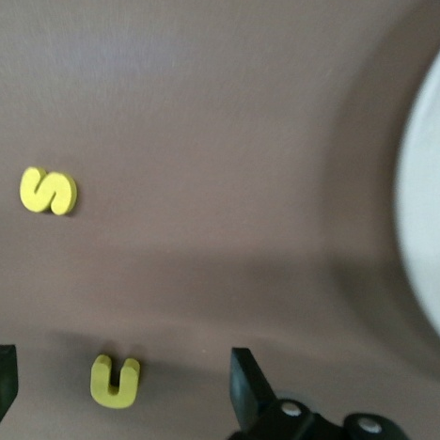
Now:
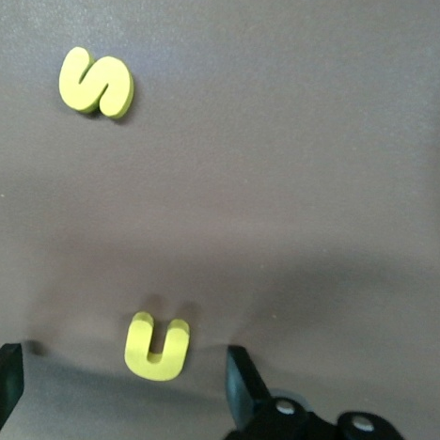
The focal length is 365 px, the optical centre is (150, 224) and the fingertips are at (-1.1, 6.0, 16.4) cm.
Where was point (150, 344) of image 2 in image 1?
[110, 379]
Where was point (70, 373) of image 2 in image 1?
[52, 407]
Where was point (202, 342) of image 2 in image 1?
[151, 375]
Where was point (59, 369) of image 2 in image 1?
[44, 404]
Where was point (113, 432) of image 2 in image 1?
out of view
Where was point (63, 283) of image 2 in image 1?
[40, 338]
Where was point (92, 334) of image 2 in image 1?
[66, 375]
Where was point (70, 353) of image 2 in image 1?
[50, 393]
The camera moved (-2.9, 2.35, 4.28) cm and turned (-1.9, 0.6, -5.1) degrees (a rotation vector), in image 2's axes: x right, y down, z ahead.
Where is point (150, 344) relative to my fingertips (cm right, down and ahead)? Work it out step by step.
Same point in image 1: (110, 379)
Lens distortion: small
Without the rotation = (110, 379) rotated by (1.9, -0.6, 5.1) degrees = (94, 361)
Disparity in x = 94 - 150 = -56 px
Pixels from centre = 94 - 150 = -56 px
Depth = (focal length · move right - pixels from centre · move ahead) / disparity = (365 · (-2.9) - (-56) · 4.28) / (-56) = (-1058.5 - (-239.68)) / (-56) = -818.82 / (-56) = 14.6 cm
Right of the camera = (x - centre x) · depth / focal length = (150 - 150) · 14.6 / 365 = 0.0 cm
Down from the camera = (y - centre y) · depth / focal length = (344 - 224) · 14.6 / 365 = 4.8 cm
Offset = (right, down, depth) - fingertips = (0.0, 4.8, 14.6) - (-1.1, 6.0, 16.4) = (1.1, -1.2, -1.8) cm
If I closed now, would that point be between the fingertips? maybe
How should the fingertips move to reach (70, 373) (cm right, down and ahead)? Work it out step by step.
Same point in image 1: (52, 407)
Lens distortion: small
Without the rotation = (52, 407) rotated by (1.9, -0.6, 5.1) degrees = (34, 383)
Disparity in x = 34 - 70 = -36 px
Pixels from centre = 34 - 150 = -116 px
Depth = (focal length · move right - pixels from centre · move ahead) / disparity = (365 · (-2.9) - (-116) · 4.28) / (-36) = (-1058.5 - (-496.48)) / (-36) = -562.02 / (-36) = 15.6 cm
Right of the camera = (x - centre x) · depth / focal length = (70 - 150) · 15.6 / 365 = -3.4 cm
Down from the camera = (y - centre y) · depth / focal length = (373 - 224) · 15.6 / 365 = 6.4 cm
Offset = (right, down, depth) - fingertips = (-3.4, 6.4, 15.6) - (-1.1, 6.0, 16.4) = (-2.3, 0.4, -0.8) cm
If I closed now, would that point be between the fingertips? maybe
